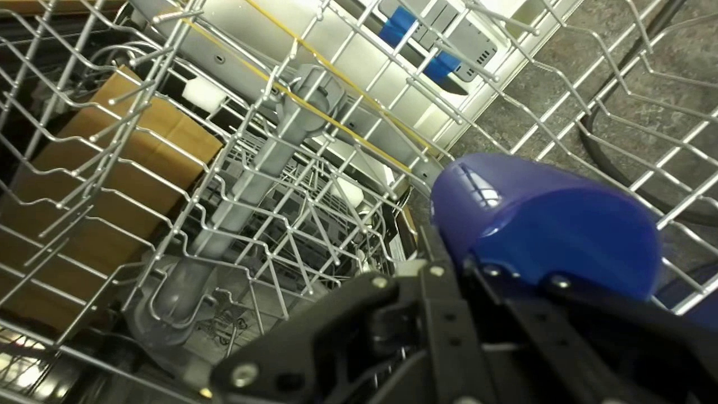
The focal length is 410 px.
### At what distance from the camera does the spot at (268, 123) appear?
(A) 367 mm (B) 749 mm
(A) 367 mm

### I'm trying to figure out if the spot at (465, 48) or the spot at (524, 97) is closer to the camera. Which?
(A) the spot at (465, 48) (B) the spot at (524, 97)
(A) the spot at (465, 48)

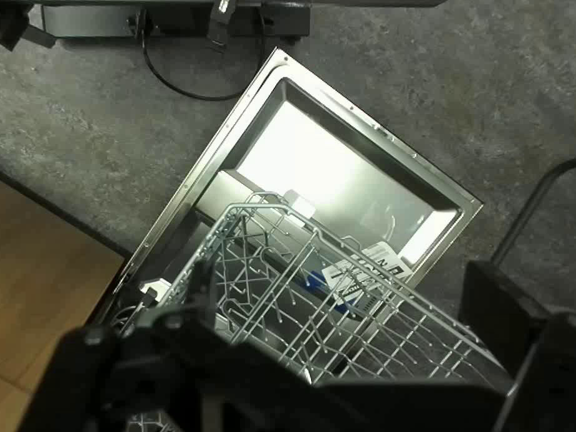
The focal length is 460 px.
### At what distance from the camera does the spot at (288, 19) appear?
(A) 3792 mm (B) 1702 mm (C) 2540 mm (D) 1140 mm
(D) 1140 mm

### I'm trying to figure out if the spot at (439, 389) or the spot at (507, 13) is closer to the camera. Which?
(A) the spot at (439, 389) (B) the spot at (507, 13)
(A) the spot at (439, 389)

